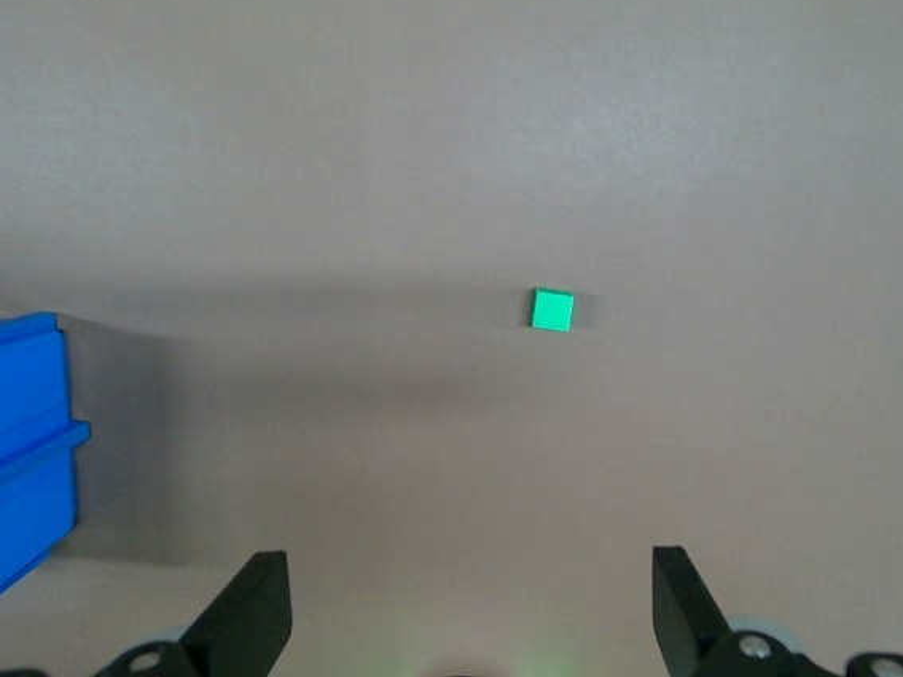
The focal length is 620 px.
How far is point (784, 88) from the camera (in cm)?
56.8
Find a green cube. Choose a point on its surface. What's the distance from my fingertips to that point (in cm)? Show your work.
Where the fingertips would meet: pixel (473, 559), depth ≈ 16.4 cm
Green cube: pixel (553, 311), depth ≈ 58.4 cm
Forward = object depth - fingertip depth = 58.4 - 16.4 = 42.0 cm
Right of the fingertips ≈ 4.8 cm
Down from the fingertips ≈ -8.2 cm
Distance = sqrt(forward^2 + right^2 + down^2) = sqrt(42.0^2 + 4.8^2 + (-8.2)^2) = 43.1 cm
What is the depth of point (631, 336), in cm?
62.3
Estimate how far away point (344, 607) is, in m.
0.697
